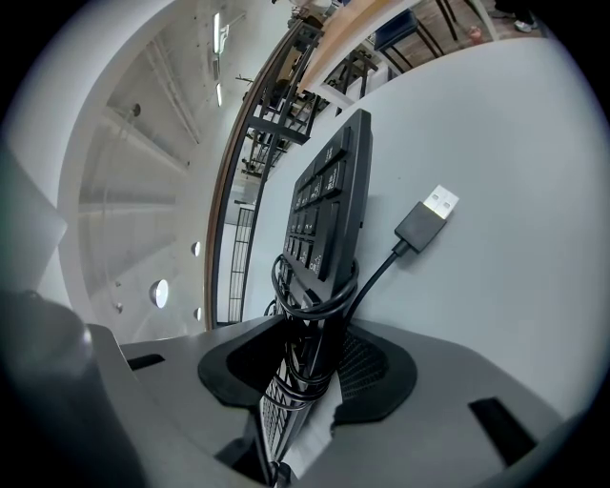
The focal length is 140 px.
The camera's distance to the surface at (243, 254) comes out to 5.2 m.
